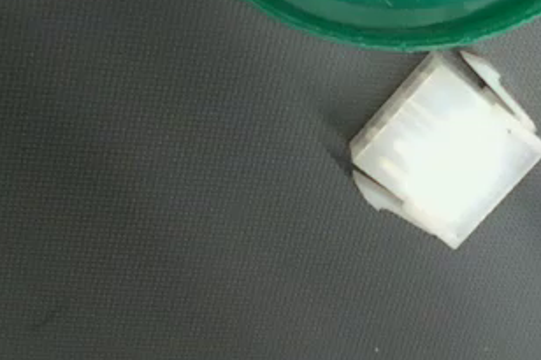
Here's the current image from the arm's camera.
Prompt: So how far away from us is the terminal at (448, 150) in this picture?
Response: 18.0 centimeters.

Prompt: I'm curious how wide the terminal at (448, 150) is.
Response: Close to 2.9 centimeters.

